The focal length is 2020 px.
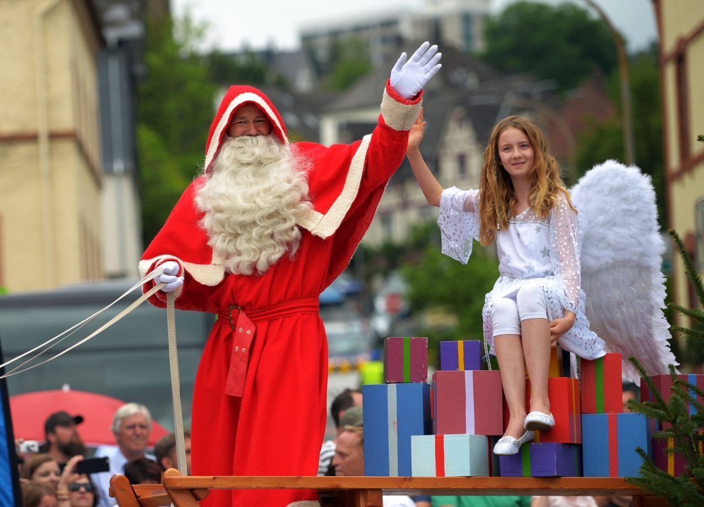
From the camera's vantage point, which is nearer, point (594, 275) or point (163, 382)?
point (594, 275)

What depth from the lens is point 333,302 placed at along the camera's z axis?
77585 millimetres

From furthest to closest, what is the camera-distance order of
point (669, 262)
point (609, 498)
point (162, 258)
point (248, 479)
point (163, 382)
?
1. point (669, 262)
2. point (163, 382)
3. point (609, 498)
4. point (162, 258)
5. point (248, 479)

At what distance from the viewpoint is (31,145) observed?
99.3 feet

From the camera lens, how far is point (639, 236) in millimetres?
8982

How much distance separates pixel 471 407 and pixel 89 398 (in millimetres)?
8061

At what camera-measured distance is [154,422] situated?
15814 millimetres

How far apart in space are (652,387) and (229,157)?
2391 mm

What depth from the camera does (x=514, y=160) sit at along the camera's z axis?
868cm

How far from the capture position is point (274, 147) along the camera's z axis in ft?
29.9

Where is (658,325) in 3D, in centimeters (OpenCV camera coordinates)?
(135, 32, 894)

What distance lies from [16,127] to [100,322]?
11184 millimetres

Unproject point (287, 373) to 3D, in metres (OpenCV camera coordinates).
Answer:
(-0.27, 0.51, 8.58)

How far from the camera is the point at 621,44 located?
28.1m

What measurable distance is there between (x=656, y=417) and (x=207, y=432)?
2.12 meters

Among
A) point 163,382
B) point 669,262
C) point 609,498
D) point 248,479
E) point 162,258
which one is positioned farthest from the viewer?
point 669,262

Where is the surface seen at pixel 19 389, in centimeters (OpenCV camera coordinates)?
(-315, 128, 1911)

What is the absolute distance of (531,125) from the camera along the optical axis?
878cm

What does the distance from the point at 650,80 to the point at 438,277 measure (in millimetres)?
9857

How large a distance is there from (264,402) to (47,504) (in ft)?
10.2

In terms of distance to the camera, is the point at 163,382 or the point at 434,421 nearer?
the point at 434,421

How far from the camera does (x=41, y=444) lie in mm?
14665

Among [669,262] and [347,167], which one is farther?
[669,262]
